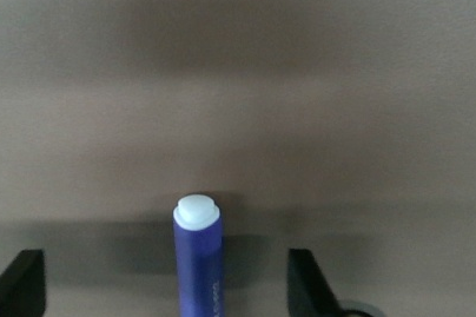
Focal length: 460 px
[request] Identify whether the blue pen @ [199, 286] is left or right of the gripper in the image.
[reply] right
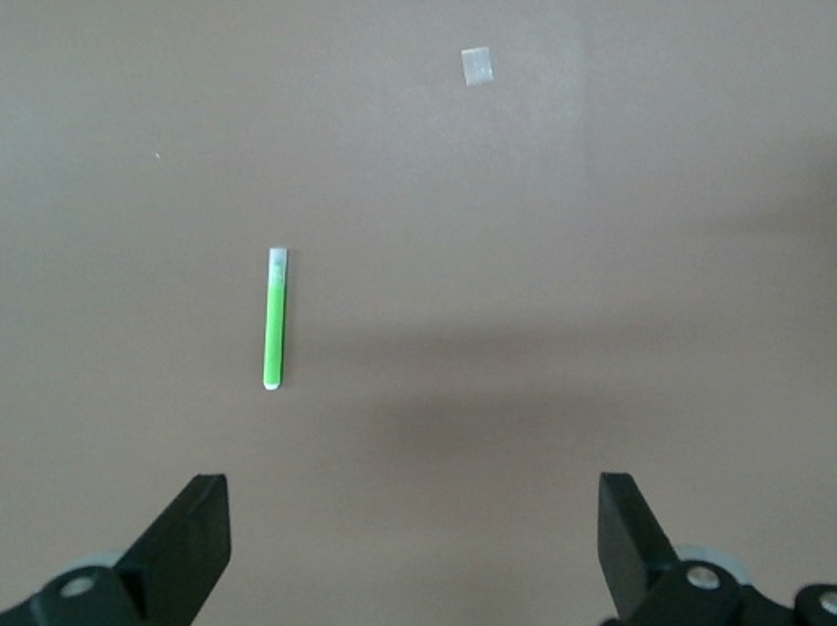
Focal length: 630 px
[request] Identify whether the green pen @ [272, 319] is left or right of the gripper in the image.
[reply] left
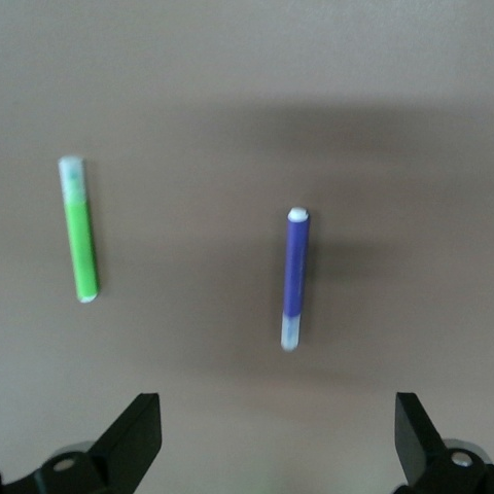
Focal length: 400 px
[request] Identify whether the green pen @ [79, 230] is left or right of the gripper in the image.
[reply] left
